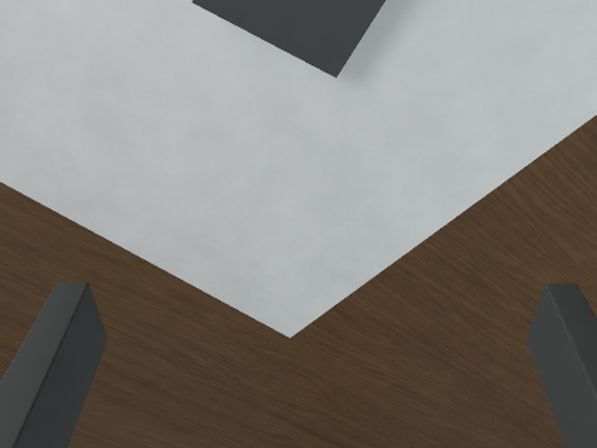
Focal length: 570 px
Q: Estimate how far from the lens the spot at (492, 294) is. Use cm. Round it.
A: 162 centimetres
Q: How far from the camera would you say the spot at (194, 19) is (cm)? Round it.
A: 43 centimetres
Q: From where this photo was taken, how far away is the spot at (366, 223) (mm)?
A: 551 millimetres
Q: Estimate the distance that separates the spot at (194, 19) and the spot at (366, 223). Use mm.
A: 243 millimetres
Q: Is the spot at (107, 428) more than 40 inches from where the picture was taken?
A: yes
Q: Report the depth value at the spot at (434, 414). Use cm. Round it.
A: 205 centimetres
